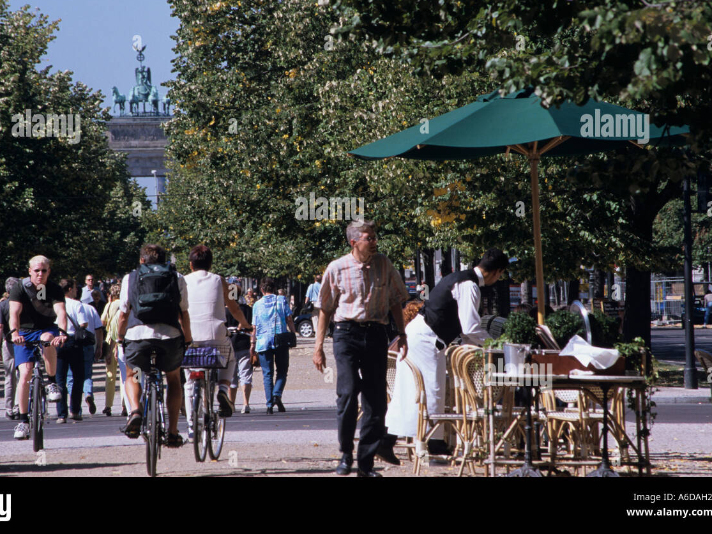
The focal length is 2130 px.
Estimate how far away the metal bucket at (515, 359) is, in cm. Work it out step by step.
Edges: (516, 343), (516, 376)
Real span ≈ 22.6 cm
Apparent span = 376 - 343 = 33 px
Distance = focal length × real span / apparent span = 2130 × 22.6 / 33 = 1458.7 cm
